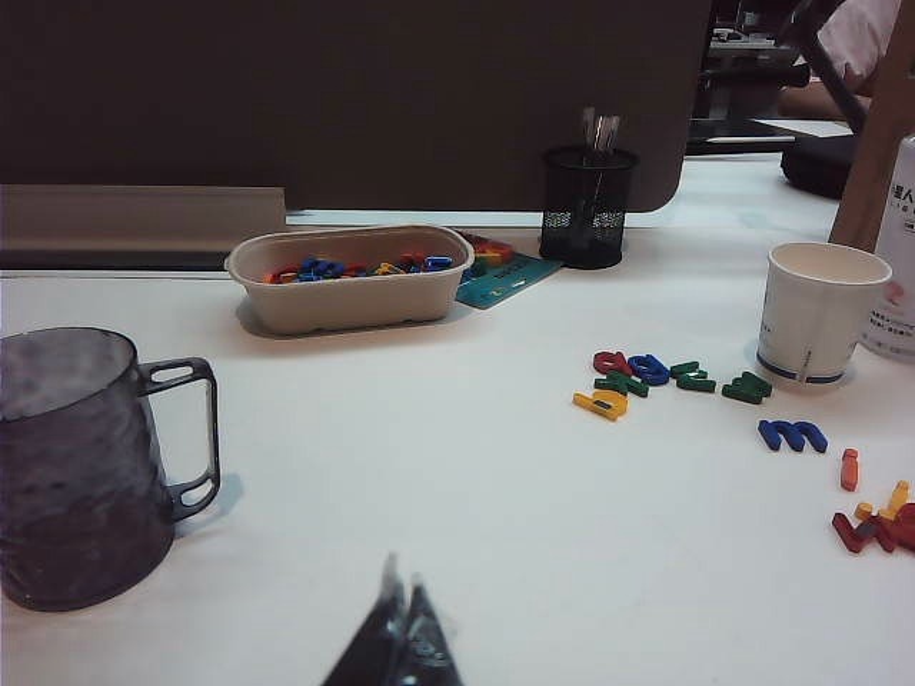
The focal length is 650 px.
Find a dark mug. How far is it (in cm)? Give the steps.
Pixel: (90, 510)
Edges: (110, 332), (110, 596)
Size in the image = 596 - 332 = 264 px
Real size: about 11.3 cm
Depth = focal length * real size / size in the image = 650 * 11.3 / 264 = 27.8 cm
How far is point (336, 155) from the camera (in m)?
0.68
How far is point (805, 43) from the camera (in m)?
0.58
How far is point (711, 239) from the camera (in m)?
0.71
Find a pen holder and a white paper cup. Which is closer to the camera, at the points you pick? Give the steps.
Pen holder: at (586, 179), depth: about 59.1 cm
White paper cup: at (821, 285), depth: about 38.8 cm
Compare the depths: 38.8 < 59.1
Answer: white paper cup
